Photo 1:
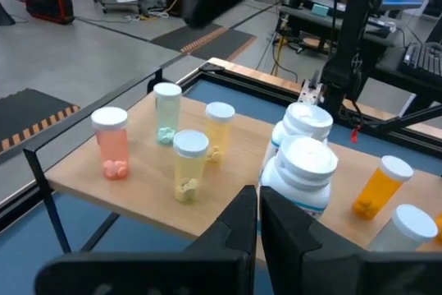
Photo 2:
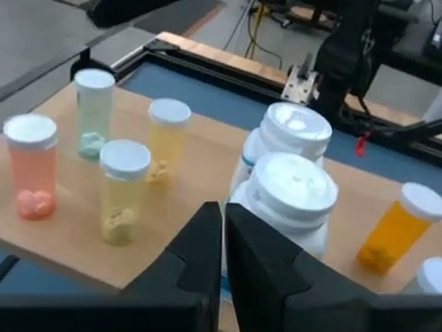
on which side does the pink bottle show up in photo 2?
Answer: Left
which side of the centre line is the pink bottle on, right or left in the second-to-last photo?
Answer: Left
